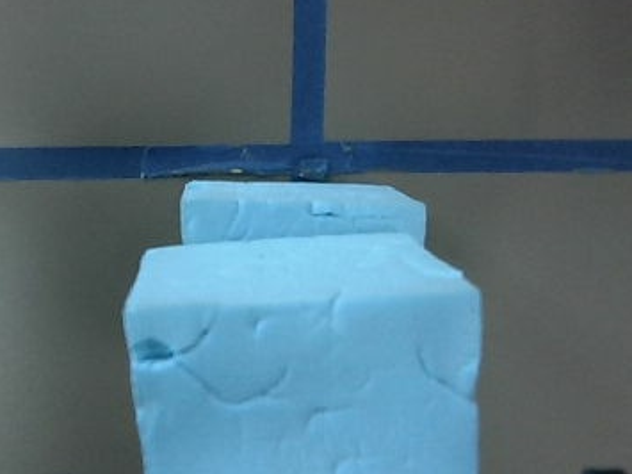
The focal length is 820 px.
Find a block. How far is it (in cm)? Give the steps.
Location: (307, 366)
Edge pixels: (139, 426), (476, 426)
Span in the image = 476 − 139 = 337 px
Physical span ≈ 7.0 cm
Depth = focal length × physical span / span in the image = 820 × 7.0 / 337 = 17.0 cm
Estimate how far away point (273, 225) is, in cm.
22.2
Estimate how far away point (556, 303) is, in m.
0.26
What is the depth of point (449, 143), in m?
0.26
